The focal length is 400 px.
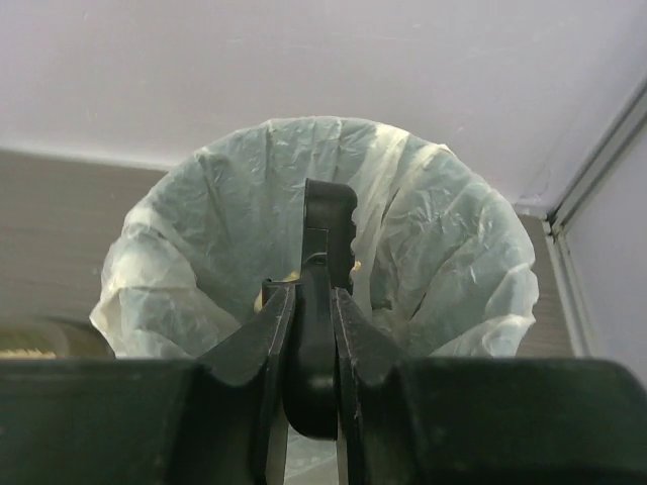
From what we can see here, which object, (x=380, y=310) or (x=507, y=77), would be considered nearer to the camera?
(x=380, y=310)

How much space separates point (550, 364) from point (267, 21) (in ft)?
1.767

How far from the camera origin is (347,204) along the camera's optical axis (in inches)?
7.74

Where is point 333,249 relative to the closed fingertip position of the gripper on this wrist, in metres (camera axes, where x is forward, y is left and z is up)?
(0.042, -0.009, 0.017)

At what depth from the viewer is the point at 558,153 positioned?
0.559 m

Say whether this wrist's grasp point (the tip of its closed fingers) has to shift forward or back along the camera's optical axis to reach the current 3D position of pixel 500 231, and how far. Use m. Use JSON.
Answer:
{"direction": "forward", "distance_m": 0.099}

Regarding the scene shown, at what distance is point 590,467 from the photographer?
1.14 inches

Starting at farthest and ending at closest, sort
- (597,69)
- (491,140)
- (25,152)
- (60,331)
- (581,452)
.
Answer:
(25,152) → (491,140) → (597,69) → (60,331) → (581,452)

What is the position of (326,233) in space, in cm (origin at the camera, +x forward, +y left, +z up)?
(19.1, -0.4, 0.6)

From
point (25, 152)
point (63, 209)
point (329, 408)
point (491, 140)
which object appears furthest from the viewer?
point (25, 152)

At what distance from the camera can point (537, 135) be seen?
545 millimetres

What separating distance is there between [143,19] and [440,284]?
49.3 centimetres

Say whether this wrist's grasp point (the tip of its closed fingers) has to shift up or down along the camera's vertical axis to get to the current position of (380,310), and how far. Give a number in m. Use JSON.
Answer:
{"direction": "down", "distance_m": 0.048}

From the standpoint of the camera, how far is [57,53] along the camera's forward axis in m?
0.556

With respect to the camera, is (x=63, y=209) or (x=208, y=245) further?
(x=63, y=209)

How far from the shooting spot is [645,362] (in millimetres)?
429

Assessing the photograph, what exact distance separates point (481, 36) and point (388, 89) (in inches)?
4.88

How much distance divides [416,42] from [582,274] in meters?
0.390

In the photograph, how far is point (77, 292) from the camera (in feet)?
1.723

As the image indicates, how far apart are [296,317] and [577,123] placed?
565 millimetres

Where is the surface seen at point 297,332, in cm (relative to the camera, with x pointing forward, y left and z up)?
(10.7, 0.5, -2.3)

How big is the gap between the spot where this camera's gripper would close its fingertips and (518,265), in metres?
0.142

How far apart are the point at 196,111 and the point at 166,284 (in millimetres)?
441

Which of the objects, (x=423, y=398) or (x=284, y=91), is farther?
(x=284, y=91)

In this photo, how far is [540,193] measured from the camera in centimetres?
62.1

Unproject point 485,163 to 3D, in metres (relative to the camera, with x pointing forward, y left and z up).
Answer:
(0.594, -0.252, 0.126)

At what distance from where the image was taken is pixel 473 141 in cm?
56.9
